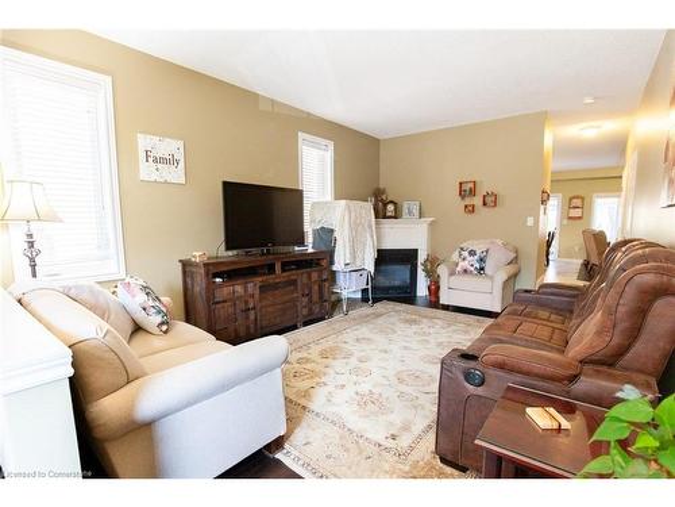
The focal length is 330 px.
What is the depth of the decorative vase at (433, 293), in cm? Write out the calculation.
Edge pixels: (433, 279), (433, 304)
True size ≈ 37.0 cm
Size in pixels = 304 - 279 = 25 px
Depth = focal length * true size / size in pixels = 330 * 37.0 / 25 = 488.4 cm
